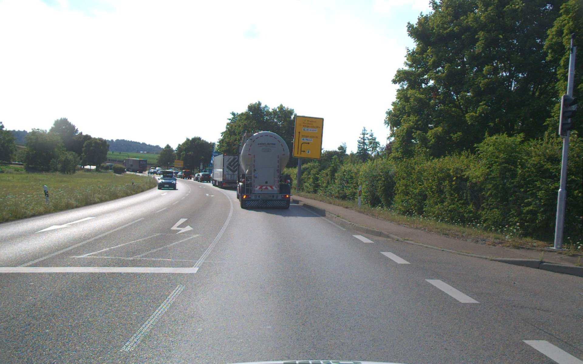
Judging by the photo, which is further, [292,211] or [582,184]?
[292,211]

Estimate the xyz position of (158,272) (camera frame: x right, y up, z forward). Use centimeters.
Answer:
(-225, -146, 802)

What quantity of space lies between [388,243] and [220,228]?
17.8ft

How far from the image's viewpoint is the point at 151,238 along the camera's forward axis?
490 inches

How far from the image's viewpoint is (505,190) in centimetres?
1345

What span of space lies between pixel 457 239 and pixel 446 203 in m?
3.11

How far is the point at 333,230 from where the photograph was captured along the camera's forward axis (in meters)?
15.0

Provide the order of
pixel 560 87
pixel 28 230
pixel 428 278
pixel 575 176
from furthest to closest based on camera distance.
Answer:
1. pixel 560 87
2. pixel 28 230
3. pixel 575 176
4. pixel 428 278

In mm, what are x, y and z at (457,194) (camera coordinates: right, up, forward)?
(4989, -460, 15204)

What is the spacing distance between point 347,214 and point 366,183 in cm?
547

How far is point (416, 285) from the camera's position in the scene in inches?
293

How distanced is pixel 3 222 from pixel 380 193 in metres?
15.7

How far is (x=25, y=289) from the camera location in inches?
264

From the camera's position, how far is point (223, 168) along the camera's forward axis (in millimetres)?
57347

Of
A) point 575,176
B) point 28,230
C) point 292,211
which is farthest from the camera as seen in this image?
point 292,211

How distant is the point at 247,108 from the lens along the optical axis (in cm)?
7816

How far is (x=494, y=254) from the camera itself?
10.5 meters

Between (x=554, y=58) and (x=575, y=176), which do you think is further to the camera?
(x=554, y=58)

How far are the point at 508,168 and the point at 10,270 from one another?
12.1 m

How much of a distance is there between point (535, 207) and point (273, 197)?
45.7 ft

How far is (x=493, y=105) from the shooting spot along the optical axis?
18.7 meters

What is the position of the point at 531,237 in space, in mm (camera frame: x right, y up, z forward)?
(5911, -1386, 12302)

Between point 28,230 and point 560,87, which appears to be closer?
point 28,230
